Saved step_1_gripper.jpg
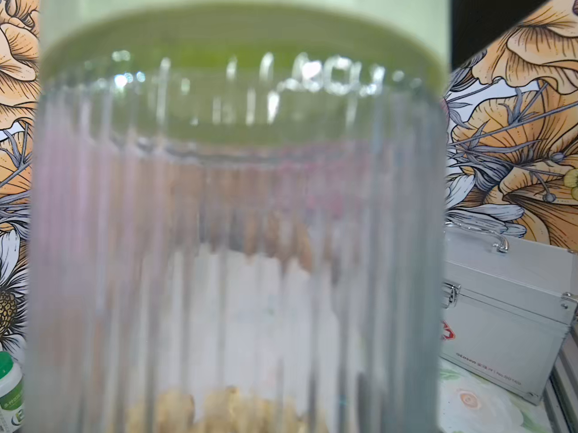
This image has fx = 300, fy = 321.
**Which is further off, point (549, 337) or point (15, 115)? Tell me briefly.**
Point (549, 337) is farther.

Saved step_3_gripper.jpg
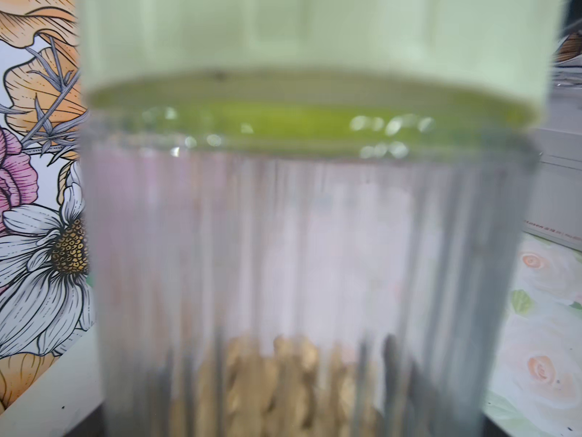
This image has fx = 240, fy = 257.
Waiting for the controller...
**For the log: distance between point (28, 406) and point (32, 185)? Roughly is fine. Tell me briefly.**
About 0.31 m, straight-line.

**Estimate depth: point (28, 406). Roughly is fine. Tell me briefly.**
0.37 m.

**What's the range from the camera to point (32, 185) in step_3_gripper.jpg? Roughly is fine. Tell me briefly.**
Roughly 0.35 m.

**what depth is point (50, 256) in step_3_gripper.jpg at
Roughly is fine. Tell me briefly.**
It's 0.39 m away.

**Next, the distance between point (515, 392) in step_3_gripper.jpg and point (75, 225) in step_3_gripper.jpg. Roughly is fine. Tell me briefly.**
That's roughly 0.65 m.

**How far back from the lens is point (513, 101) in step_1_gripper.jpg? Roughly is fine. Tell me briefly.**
Close to 0.58 m.

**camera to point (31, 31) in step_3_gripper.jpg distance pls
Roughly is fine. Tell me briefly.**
Approximately 0.32 m.

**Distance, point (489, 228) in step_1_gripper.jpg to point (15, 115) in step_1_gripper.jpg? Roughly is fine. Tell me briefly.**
Around 0.84 m.

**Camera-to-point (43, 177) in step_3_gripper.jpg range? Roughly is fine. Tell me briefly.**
Looks like 0.36 m.

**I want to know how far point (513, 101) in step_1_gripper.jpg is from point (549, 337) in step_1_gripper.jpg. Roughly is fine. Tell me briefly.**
0.34 m

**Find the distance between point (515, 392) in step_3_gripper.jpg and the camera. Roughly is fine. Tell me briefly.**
It's 0.28 m away.

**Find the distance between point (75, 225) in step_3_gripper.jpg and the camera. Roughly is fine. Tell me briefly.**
Close to 0.41 m.

